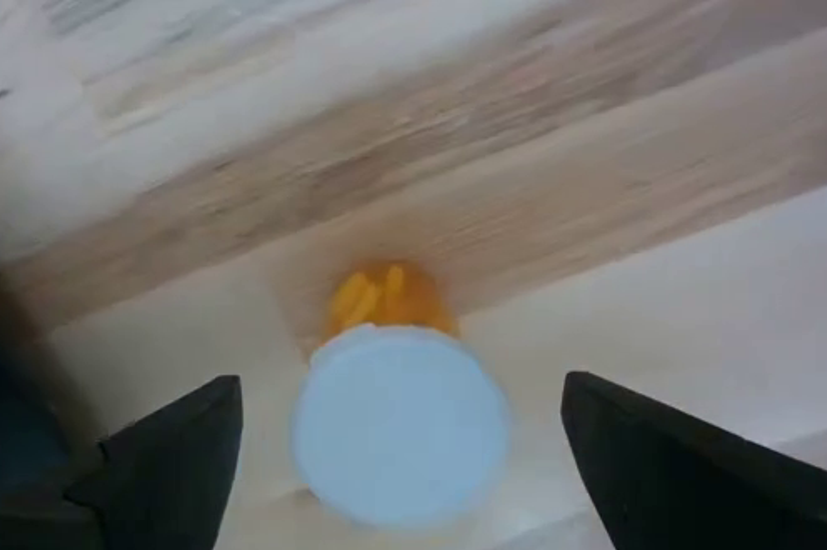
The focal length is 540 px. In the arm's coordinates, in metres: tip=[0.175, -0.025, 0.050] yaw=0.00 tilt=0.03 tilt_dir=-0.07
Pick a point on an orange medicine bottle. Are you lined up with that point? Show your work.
Orange medicine bottle: at (397, 424)
Where the gripper would land: (403, 399)
Error right in the picture ~ -0.002 m
Error up in the picture ~ 0.001 m
Picture right, in the arm's axes = (cos(yaw), sin(yaw)) = (cos(0.00), sin(0.00)) = (1.000, 0.000)
Picture up, in the arm's axes = (-sin(yaw), cos(yaw)) = (0.000, 1.000)
Move = error right * picture right + error up * picture up = -0.002 * (1.000, 0.000) + 0.001 * (0.000, 1.000) = (-0.002, 0.001) m
New position = tip + move = (0.175, -0.025) + (-0.002, 0.001) = (0.173, -0.024) m
Distance to move = sqrt((-0.002)**2 + 0.001**2) = 0.002 m
Lined up (within 0.02 m)? 0.002 < 0.02, so yes
